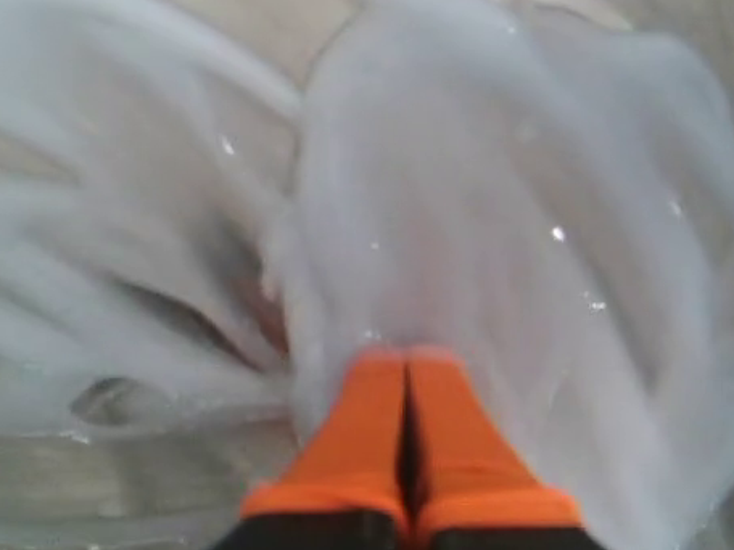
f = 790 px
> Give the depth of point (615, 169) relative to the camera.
~122 millimeters.
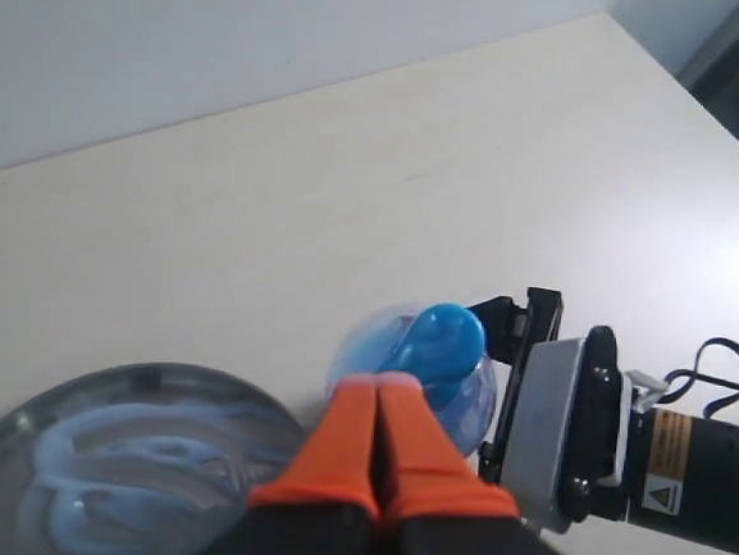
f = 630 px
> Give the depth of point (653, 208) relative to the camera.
~706 millimeters.
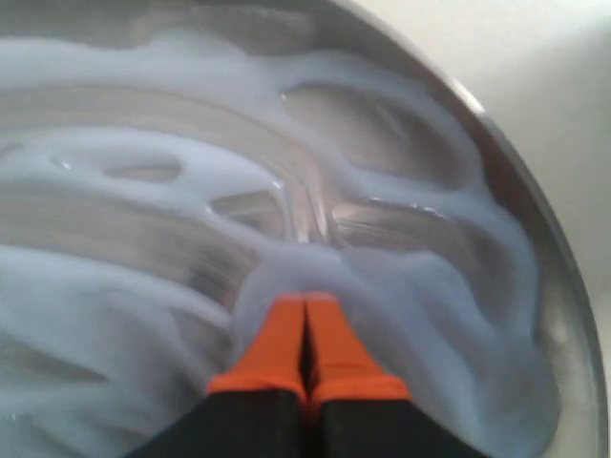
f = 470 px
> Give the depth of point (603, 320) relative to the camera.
~136 millimeters.
